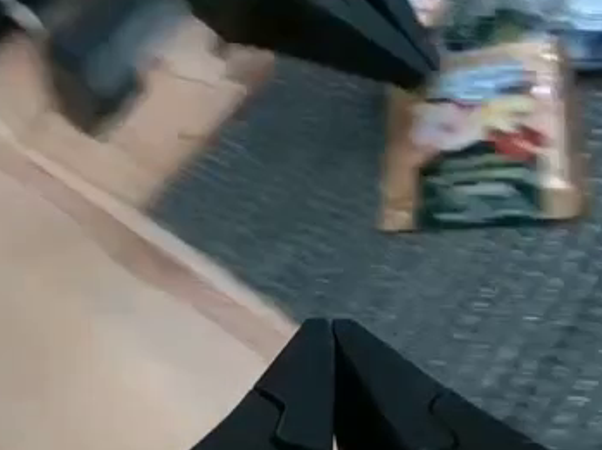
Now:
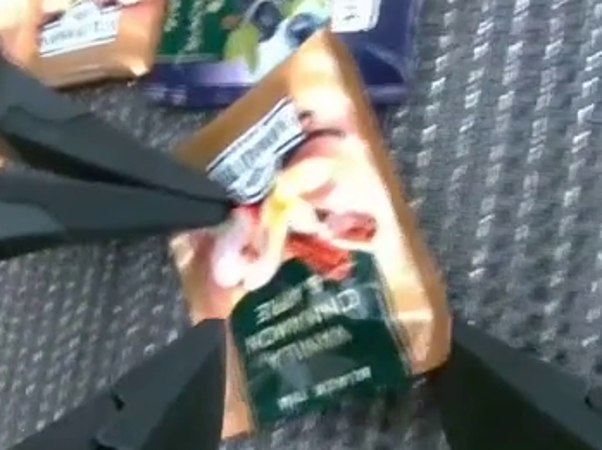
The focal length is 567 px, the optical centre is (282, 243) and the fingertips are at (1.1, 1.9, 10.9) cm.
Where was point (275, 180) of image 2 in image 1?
[491, 98]
